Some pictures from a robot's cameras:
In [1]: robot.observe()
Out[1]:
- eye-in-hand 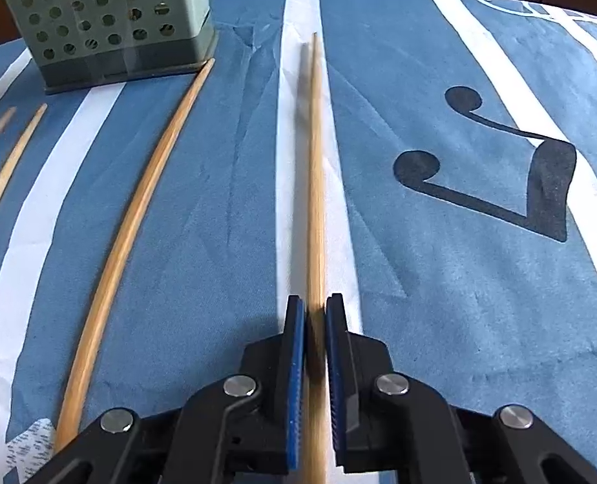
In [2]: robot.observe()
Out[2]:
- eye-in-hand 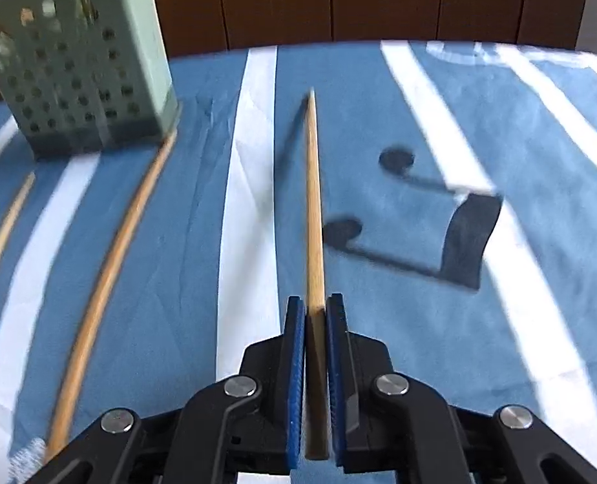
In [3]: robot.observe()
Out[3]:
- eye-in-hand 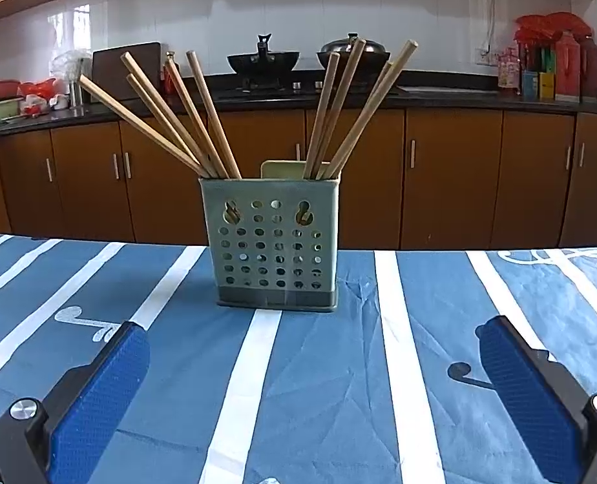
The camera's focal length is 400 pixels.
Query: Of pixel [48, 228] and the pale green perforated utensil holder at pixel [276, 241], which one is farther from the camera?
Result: pixel [48, 228]
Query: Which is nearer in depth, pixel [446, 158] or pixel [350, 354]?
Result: pixel [350, 354]
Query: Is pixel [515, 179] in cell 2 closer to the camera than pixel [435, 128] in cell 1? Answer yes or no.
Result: no
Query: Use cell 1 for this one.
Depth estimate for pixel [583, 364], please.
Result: 11.3cm
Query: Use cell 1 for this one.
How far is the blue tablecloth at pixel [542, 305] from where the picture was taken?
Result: 12.8cm
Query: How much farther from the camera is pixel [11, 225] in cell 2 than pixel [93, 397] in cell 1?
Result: 10.7cm
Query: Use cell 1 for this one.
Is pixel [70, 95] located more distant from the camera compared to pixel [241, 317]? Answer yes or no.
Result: yes
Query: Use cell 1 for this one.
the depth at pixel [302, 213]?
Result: 16.0cm
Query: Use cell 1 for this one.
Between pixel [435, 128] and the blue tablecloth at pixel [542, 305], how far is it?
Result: 10.4cm
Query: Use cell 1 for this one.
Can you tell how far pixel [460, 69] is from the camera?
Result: 22.2cm
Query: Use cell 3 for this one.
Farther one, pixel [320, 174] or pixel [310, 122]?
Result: pixel [310, 122]
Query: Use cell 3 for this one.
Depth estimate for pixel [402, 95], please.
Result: 148.4cm
